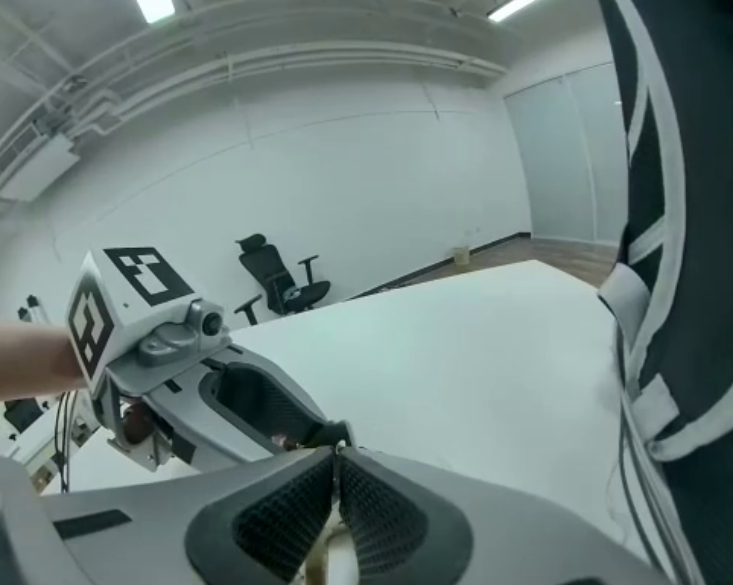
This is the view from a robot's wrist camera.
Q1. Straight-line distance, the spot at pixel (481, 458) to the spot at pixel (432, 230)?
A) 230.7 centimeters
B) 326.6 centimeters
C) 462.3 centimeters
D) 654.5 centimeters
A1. B

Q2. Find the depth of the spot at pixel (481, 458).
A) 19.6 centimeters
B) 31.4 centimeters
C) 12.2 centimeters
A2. C

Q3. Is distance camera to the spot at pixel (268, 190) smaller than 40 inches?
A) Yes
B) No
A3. B

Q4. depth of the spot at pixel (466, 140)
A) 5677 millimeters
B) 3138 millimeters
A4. B

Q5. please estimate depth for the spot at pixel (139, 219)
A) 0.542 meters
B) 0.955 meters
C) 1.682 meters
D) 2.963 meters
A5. C

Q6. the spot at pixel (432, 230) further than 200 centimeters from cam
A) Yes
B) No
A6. A

